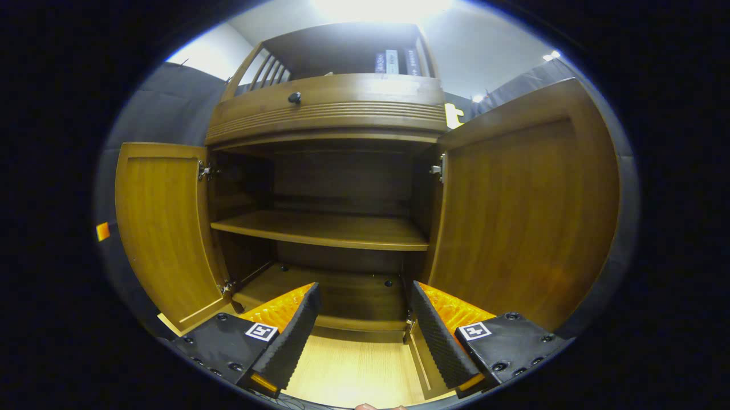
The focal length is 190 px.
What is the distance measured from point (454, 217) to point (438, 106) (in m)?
0.23

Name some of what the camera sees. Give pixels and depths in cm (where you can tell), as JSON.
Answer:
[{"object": "bare shelves", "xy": [331, 228], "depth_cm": 42.6}, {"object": "light wooden floor", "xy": [353, 364]}]

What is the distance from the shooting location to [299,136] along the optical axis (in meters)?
0.30

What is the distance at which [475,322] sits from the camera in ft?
0.23

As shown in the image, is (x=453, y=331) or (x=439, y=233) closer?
(x=453, y=331)

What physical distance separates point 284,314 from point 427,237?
0.32 meters

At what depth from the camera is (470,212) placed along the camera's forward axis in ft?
0.64

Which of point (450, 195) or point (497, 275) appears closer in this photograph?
point (497, 275)

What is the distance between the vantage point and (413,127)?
0.898 ft

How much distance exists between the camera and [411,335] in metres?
0.35

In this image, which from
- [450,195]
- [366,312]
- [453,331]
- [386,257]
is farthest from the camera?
[386,257]

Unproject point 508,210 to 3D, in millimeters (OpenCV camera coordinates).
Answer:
(124, 1, 124)

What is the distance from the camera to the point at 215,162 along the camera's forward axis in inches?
13.83

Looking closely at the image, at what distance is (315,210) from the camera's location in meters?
0.66

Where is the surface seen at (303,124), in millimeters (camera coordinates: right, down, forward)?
(-114, -174, 284)

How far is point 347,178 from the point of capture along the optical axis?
0.65 metres

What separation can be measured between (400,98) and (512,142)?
0.764 ft

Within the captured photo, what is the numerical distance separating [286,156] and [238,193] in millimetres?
264
